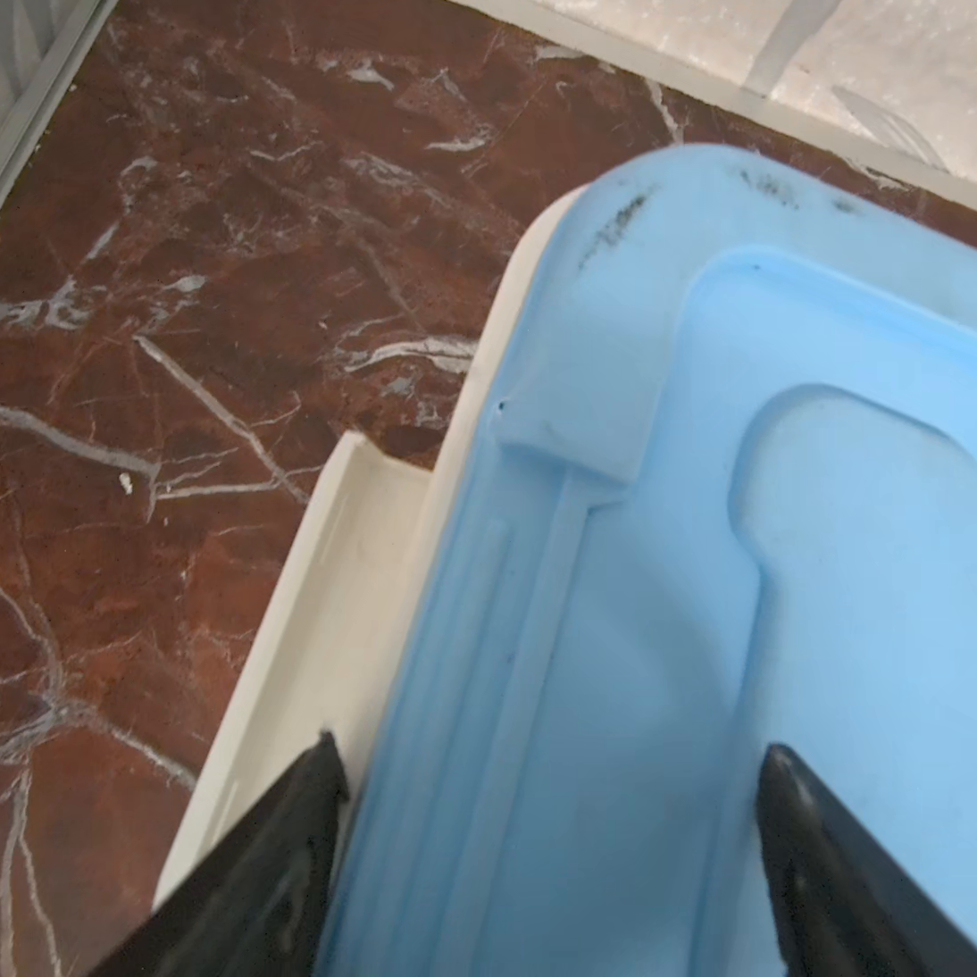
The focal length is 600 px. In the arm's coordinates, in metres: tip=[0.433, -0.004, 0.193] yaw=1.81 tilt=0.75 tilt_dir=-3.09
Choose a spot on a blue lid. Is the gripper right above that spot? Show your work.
Blue lid: at (873, 510)
Spot straight below the gripper: (541, 787)
Offset right in the picture ≈ 0.066 m
Offset up in the picture ≈ 0.042 m
Picture right, in the arm's axes = (cos(yaw), sin(yaw)) = (cos(1.81), sin(1.81)) = (-0.237, 0.972)
Picture up, in the arm's axes = (-sin(yaw), cos(yaw)) = (-0.972, -0.237)
Move = offset right * picture right + offset up * picture up = 0.066 * (-0.237, 0.972) + 0.042 * (-0.972, -0.237) = (-0.056, 0.054) m
Goal = tip + move = (0.433, -0.004) + (-0.056, 0.054) = (0.377, 0.050) m
Distance to move = sqrt((-0.056)^2 + 0.054^2) = 0.078 m
Lined up (within 0.02 m)? 0.078 >= 0.02, so no
